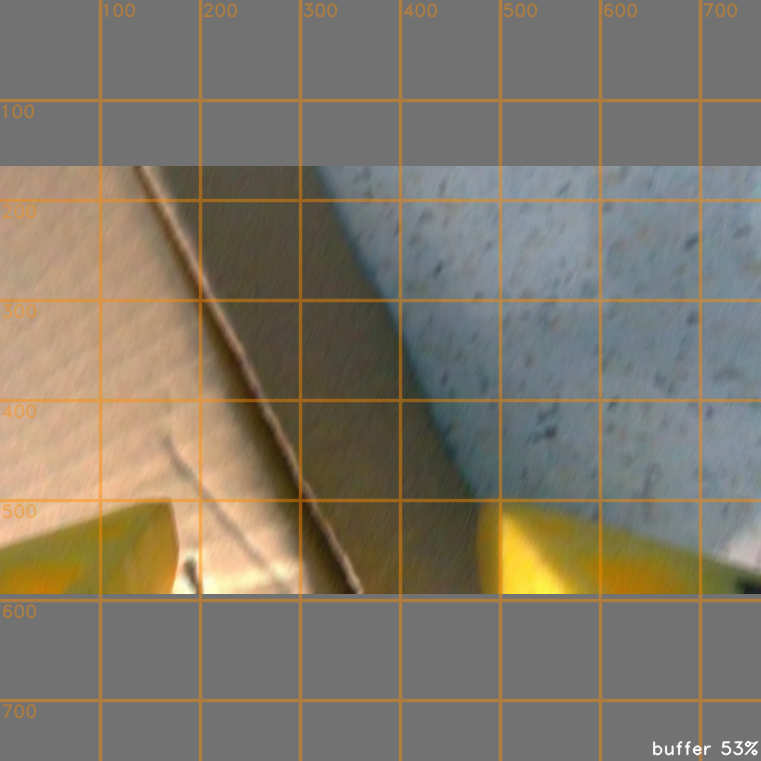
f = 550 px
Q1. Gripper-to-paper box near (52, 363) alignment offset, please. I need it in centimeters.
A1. 6.1 cm left and 1.0 cm up

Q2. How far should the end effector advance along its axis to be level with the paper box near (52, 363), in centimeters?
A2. 3.8 cm

